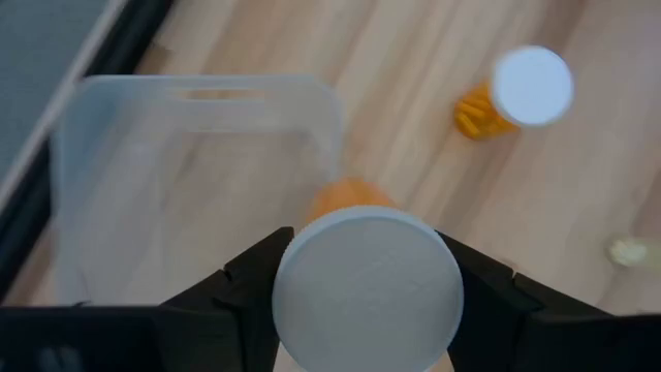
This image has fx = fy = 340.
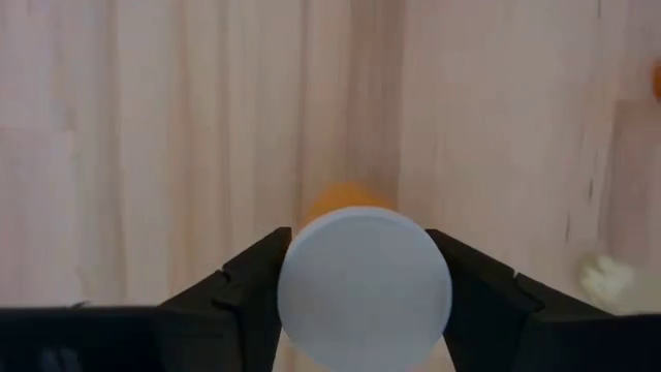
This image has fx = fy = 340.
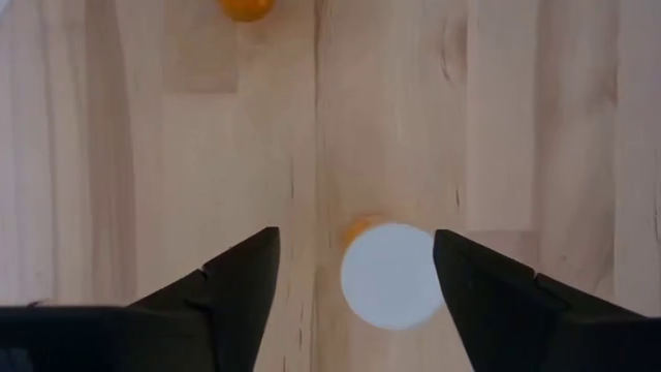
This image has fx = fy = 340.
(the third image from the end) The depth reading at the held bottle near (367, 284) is 3.0 in.
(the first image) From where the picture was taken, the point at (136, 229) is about 9.2 in away.
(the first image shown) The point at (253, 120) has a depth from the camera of 9.5 in.
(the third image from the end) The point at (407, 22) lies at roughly 9.8 in from the camera.
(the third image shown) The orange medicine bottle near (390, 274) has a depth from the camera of 5.3 in.
